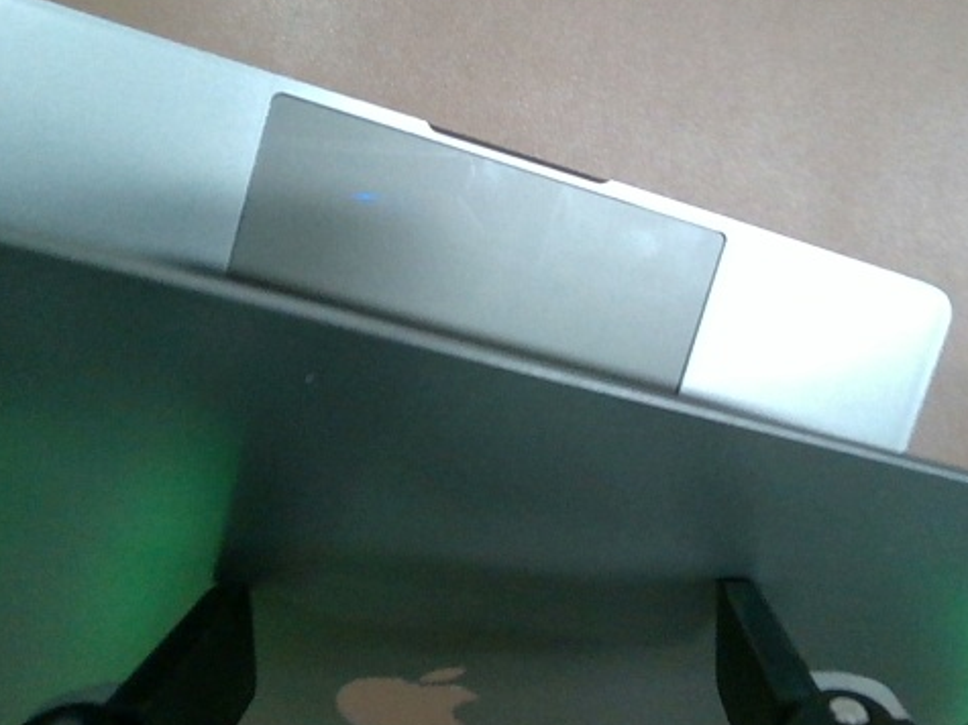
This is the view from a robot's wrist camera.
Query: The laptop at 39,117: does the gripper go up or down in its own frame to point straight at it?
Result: up
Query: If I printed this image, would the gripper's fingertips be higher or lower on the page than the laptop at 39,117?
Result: lower
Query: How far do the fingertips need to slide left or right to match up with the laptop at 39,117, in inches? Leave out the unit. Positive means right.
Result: -4.5
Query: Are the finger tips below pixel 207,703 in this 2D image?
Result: no
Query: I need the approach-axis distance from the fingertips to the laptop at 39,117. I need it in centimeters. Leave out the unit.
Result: 4.2
